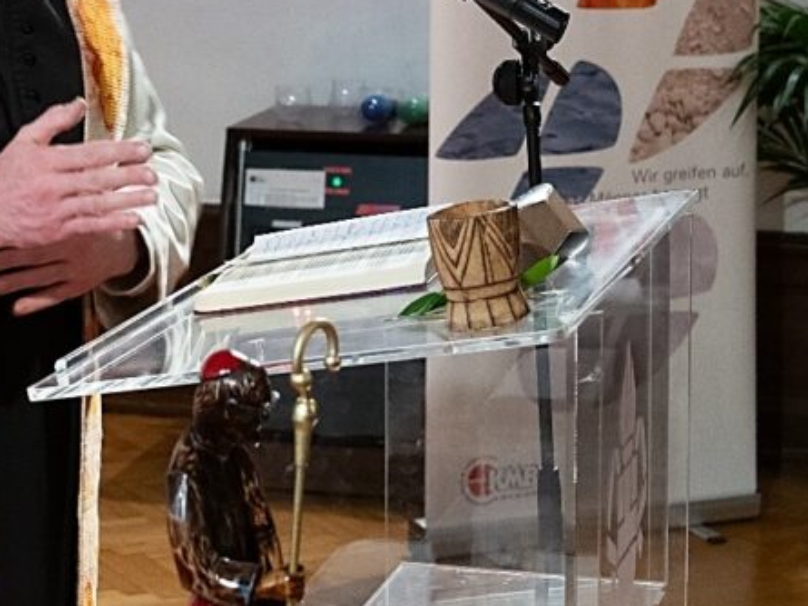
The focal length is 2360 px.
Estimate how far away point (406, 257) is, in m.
2.271
